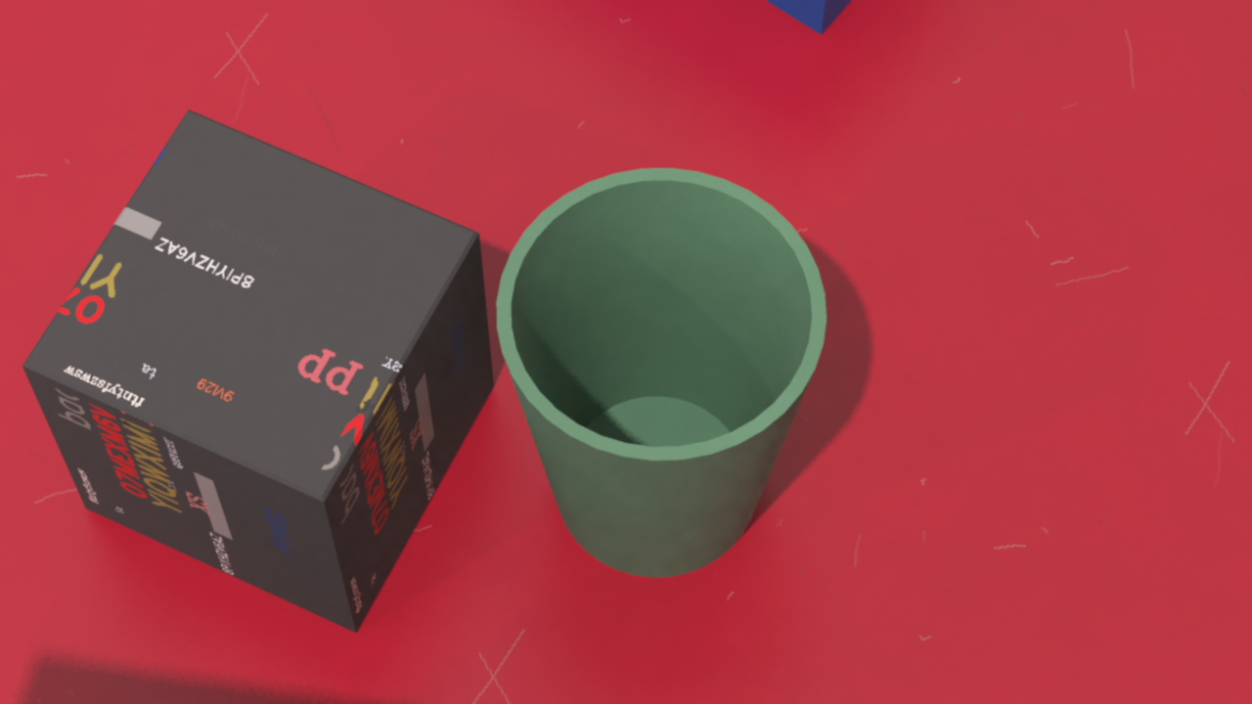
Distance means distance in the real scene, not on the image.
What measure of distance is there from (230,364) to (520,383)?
6.3 centimetres

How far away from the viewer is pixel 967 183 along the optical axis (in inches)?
26.35

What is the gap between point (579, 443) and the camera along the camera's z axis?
543 mm

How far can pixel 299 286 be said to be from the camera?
569 mm

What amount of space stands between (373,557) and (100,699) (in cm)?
7.0

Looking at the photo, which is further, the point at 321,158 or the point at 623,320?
the point at 321,158

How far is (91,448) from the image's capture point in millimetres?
588

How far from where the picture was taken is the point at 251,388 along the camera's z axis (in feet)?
1.832

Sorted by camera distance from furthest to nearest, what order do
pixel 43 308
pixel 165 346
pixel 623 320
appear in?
pixel 43 308, pixel 623 320, pixel 165 346

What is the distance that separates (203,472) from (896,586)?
0.163 metres

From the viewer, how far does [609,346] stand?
61.6cm

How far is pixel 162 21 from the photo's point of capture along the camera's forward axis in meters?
0.690

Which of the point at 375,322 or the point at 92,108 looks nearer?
the point at 375,322

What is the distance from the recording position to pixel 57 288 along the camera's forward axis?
2.150 feet

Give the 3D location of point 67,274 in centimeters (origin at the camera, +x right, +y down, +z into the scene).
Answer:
(-13.6, -1.9, 65.7)

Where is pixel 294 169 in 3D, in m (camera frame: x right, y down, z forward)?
(-0.071, -0.039, 0.582)

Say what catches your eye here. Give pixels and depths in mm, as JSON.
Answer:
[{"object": "box", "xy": [268, 367], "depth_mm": 561}]
